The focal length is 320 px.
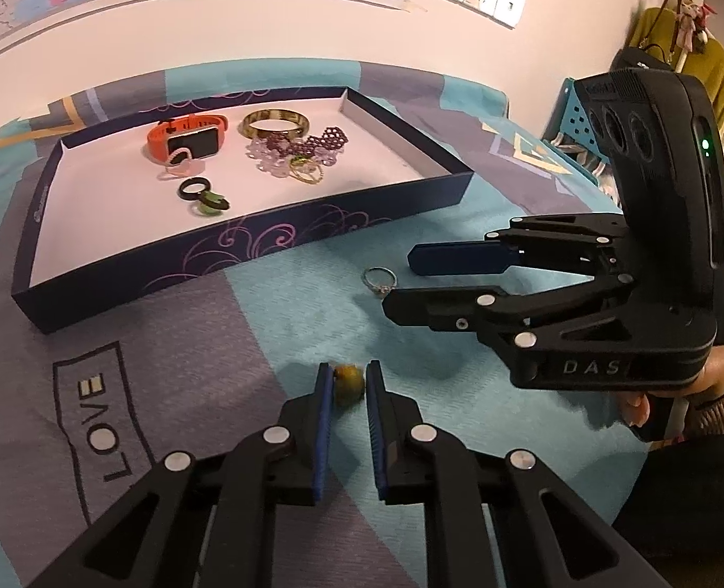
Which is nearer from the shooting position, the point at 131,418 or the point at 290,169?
the point at 131,418

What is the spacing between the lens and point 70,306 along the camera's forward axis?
0.105 m

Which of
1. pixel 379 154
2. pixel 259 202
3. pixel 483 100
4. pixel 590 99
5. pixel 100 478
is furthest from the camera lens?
pixel 483 100

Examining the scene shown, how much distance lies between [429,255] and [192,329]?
0.127m

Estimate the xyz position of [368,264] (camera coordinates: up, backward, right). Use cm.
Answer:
(1.7, -18.1, 0.4)

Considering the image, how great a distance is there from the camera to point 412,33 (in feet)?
1.200

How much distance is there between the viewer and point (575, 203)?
328 mm

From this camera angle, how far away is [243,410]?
4.58 inches

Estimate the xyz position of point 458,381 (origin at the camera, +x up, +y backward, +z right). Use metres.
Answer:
(-0.042, -0.147, 0.046)

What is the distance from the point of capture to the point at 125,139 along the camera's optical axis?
0.200 m

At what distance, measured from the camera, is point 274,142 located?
0.738 feet

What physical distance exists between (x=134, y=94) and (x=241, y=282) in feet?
0.925

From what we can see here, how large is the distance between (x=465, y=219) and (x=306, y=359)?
16.4 cm

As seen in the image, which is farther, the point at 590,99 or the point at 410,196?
the point at 410,196

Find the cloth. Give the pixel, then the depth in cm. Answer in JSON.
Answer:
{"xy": [292, 293], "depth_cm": 15.7}

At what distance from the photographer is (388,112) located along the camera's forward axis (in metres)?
0.271

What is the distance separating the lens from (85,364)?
0.341 ft

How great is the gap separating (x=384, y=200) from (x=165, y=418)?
6.38 inches

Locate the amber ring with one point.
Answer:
[348, 383]
